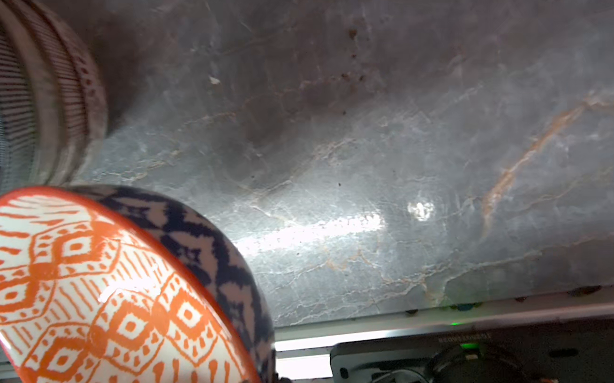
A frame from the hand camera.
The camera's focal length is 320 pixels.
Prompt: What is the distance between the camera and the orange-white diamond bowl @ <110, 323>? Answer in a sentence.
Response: Looking through the camera, the orange-white diamond bowl @ <110, 323> is about 132 mm away.

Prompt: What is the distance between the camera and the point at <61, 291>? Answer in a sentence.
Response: Looking through the camera, the point at <61, 291> is about 118 mm away.

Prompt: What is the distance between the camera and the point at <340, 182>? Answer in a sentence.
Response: Looking through the camera, the point at <340, 182> is about 222 mm away.

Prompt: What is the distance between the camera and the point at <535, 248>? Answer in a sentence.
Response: Looking through the camera, the point at <535, 248> is about 227 mm away.

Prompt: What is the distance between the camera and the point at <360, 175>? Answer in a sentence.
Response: Looking through the camera, the point at <360, 175> is about 220 mm away.

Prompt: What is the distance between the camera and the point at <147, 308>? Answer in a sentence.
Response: Looking through the camera, the point at <147, 308> is about 138 mm away.

